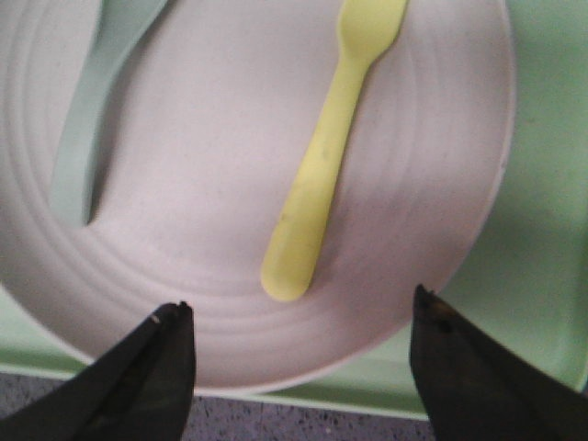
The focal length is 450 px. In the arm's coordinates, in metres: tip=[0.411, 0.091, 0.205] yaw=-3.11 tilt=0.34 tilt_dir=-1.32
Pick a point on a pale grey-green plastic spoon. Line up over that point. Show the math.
Pale grey-green plastic spoon: at (125, 18)
Spot straight below the gripper: (315, 277)
Offset right in the picture ≈ -0.078 m
Offset up in the picture ≈ 0.114 m
Picture right, in the arm's axes = (cos(yaw), sin(yaw)) = (cos(-3.11), sin(-3.11)) = (-1.000, -0.032)
Picture up, in the arm's axes = (-sin(yaw), cos(yaw)) = (0.032, -1.000)
Move = offset right × picture right + offset up × picture up = -0.078 × (-1.000, -0.032) + 0.114 × (0.032, -1.000) = (0.082, -0.112) m
Target = tip + move = (0.411, 0.091) + (0.082, -0.112) = (0.493, -0.021) m
Distance to move = √(0.082² + (-0.112)²) = 0.139 m
Already lined up (within 0.02 m)? 0.139 ≥ 0.02, so no
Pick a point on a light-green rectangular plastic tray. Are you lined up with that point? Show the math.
Light-green rectangular plastic tray: at (521, 282)
Spot straight below the gripper: (315, 277)
Offset right in the picture ≈ 0.090 m
Offset up in the picture ≈ -0.005 m
Picture right, in the arm's axes = (cos(yaw), sin(yaw)) = (cos(-3.11), sin(-3.11)) = (-1.000, -0.032)
Picture up, in the arm's axes = (-sin(yaw), cos(yaw)) = (0.032, -1.000)
Move = offset right × picture right + offset up × picture up = 0.090 × (-1.000, -0.032) + (-0.005) × (0.032, -1.000) = (-0.090, 0.002) m
Target = tip + move = (0.411, 0.091) + (-0.090, 0.002) = (0.321, 0.093) m
Distance to move = √((-0.090)² + 0.002²) = 0.090 m
Lined up (within 0.02 m)? 0.090 ≥ 0.02, so no
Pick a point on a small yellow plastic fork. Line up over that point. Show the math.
Small yellow plastic fork: at (368, 25)
Spot straight below the gripper: (315, 277)
Offset right in the picture ≈ 0.025 m
Offset up in the picture ≈ 0.106 m
Picture right, in the arm's axes = (cos(yaw), sin(yaw)) = (cos(-3.11), sin(-3.11)) = (-1.000, -0.032)
Picture up, in the arm's axes = (-sin(yaw), cos(yaw)) = (0.032, -1.000)
Move = offset right × picture right + offset up × picture up = 0.025 × (-1.000, -0.032) + 0.106 × (0.032, -1.000) = (-0.022, -0.107) m
Target = tip + move = (0.411, 0.091) + (-0.022, -0.107) = (0.389, -0.016) m
Distance to move = √((-0.022)² + (-0.107)²) = 0.109 m
Already lined up (within 0.02 m)? 0.109 ≥ 0.02, so no
